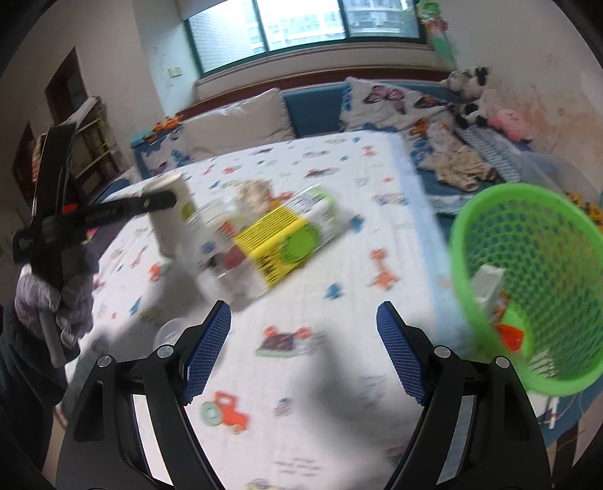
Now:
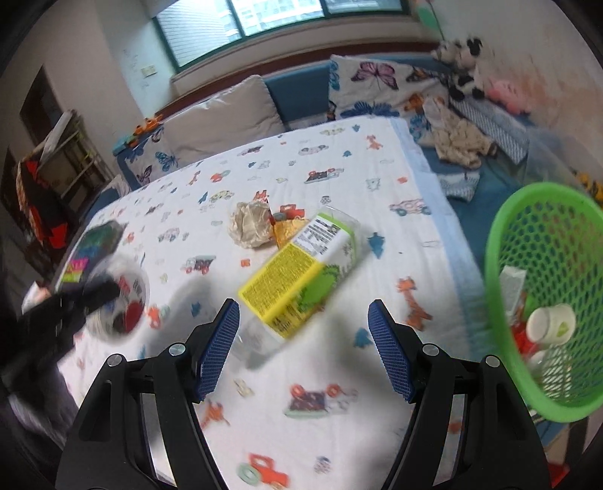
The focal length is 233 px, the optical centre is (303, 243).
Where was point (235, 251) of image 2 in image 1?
hidden
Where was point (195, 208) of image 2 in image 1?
[206, 192]
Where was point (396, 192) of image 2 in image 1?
[380, 188]
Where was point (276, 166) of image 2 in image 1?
[282, 164]
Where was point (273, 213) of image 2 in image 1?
[273, 195]
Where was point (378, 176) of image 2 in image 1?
[367, 176]
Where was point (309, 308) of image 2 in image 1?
[291, 262]
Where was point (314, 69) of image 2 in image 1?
[329, 89]
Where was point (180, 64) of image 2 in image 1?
[205, 70]
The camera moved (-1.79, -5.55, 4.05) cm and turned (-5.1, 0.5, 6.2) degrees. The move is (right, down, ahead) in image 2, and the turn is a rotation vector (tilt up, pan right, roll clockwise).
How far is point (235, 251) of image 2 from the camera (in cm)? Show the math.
Match in image 1: hidden, so can't triangulate
Depth by eye ~ 27.8 cm
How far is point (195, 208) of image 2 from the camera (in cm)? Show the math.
Match in image 1: (206, 192)
Lens distortion: too large to triangulate
Depth by eye ~ 37.2 cm
